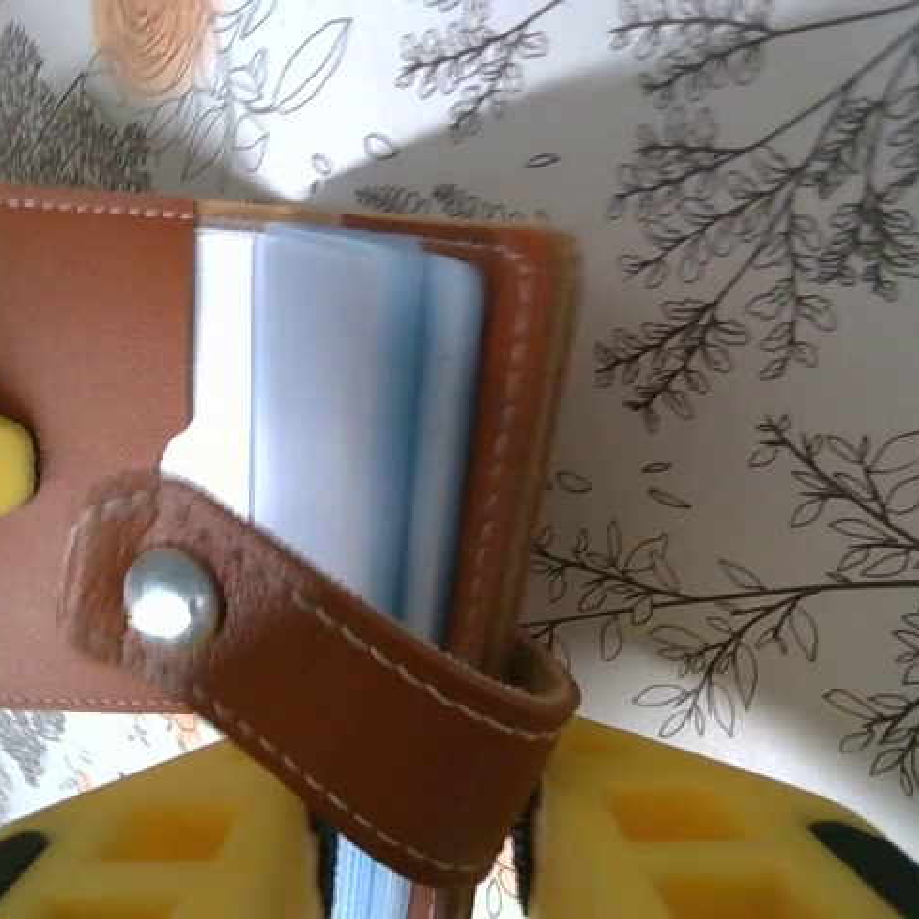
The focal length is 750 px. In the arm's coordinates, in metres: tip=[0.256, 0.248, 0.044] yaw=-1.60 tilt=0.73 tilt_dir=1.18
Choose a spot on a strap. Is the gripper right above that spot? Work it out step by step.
Strap: at (418, 755)
Where the gripper would land: (551, 652)
Error right in the image: about 0.017 m (measured parallel to the ground, though from here the point appears left of the landing spot)
Error up in the image: about 0.016 m (measured parallel to the ground, though from here the point appears below the landing spot)
Image right, in the arm's axes = (cos(yaw), sin(yaw)) = (cos(-1.60), sin(-1.60)) = (-0.029, -1.000)
Image up, in the arm's axes = (-sin(yaw), cos(yaw)) = (1.000, -0.029)
Move = error right * image right + error up * image up = 0.017 * (-0.029, -1.000) + 0.016 * (1.000, -0.029) = (0.016, -0.017) m
New position = tip + move = (0.256, 0.248) + (0.016, -0.017) = (0.272, 0.231) m
Length of the move = sqrt(0.016^2 + (-0.017)^2) = 0.023 m
Lined up (within 0.02 m)? 0.023 >= 0.02, so no
